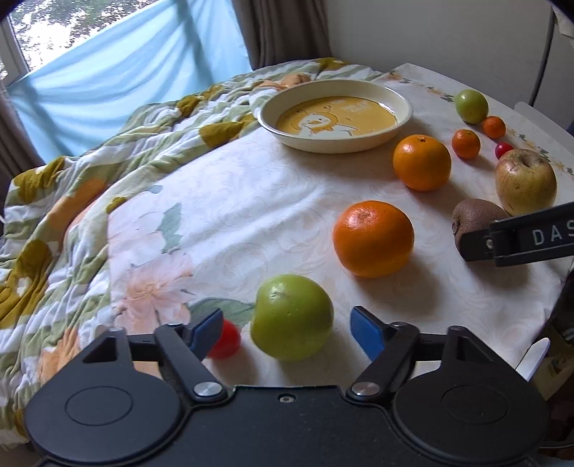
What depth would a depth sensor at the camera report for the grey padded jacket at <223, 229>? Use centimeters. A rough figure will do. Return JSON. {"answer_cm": null}
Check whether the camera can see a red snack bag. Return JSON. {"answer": false}
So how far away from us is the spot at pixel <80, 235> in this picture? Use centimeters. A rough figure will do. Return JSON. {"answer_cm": 55}
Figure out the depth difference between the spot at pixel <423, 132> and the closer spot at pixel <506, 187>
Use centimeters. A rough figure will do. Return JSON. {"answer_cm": 12}
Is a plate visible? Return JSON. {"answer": true}
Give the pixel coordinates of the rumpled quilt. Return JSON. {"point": [72, 200]}
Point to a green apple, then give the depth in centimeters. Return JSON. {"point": [291, 316], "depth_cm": 14}
